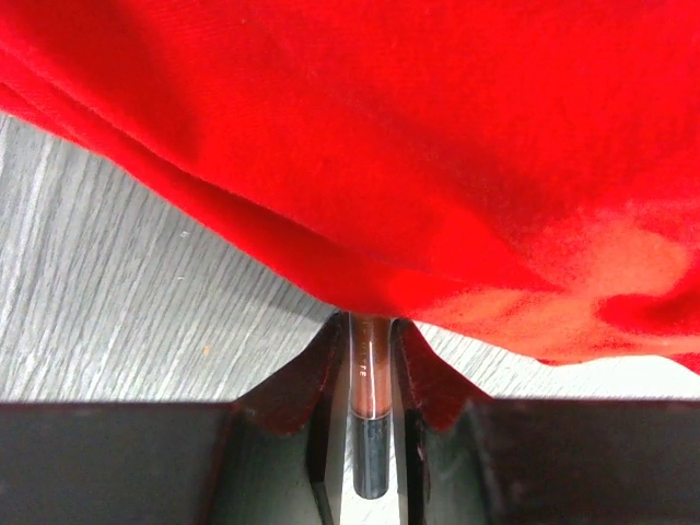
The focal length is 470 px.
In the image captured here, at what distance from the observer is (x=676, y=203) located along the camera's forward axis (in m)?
0.061

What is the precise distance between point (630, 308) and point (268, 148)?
88 mm

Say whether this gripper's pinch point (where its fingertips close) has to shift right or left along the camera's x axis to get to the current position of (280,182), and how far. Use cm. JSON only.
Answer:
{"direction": "left", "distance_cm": 1.8}

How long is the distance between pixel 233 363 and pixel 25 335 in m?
0.059

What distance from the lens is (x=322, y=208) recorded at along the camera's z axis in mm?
83

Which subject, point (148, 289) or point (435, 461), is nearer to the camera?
point (435, 461)

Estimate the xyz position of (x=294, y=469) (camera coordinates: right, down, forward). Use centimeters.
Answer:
(-0.6, 2.2, 5.1)

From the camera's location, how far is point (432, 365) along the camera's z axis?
99 mm

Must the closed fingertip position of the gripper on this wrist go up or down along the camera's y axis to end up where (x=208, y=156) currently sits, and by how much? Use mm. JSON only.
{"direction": "up", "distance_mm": 38}

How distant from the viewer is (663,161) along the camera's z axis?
5.9 centimetres

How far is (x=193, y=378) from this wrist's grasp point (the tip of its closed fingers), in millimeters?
59

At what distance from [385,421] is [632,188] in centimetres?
10.0

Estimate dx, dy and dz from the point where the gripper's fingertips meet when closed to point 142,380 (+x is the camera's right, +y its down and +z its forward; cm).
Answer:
(-7.1, 1.7, 0.3)

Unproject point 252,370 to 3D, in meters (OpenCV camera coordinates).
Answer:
(-0.031, 0.035, 0.155)

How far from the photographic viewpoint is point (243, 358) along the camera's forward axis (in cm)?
15.3

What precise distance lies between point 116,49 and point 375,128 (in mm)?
45

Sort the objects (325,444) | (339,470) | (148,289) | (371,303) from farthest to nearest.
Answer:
(148,289), (371,303), (339,470), (325,444)

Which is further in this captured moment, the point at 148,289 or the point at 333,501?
the point at 148,289

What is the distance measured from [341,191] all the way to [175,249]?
0.074 m

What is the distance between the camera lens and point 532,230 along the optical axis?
70 mm

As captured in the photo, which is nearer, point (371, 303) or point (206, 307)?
point (371, 303)

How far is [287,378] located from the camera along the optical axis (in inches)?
3.65

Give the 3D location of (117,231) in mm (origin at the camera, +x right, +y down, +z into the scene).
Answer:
(-63, -8, 132)

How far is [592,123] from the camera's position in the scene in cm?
6.0

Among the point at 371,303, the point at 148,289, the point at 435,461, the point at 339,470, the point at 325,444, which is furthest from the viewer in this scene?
the point at 148,289

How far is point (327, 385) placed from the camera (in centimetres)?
8.8
